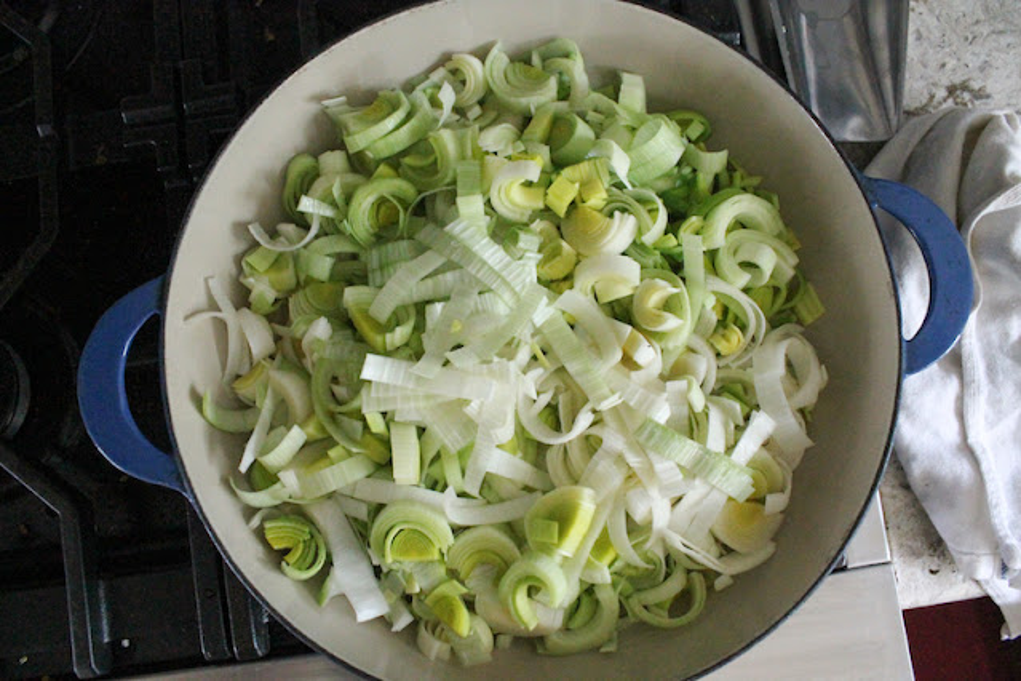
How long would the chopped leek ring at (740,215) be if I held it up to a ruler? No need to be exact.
~3 cm
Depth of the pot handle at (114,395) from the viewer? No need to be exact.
~53 cm
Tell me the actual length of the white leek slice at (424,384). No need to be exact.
~6 cm
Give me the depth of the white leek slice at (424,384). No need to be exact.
~54 cm
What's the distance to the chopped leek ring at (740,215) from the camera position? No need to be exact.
~58 cm
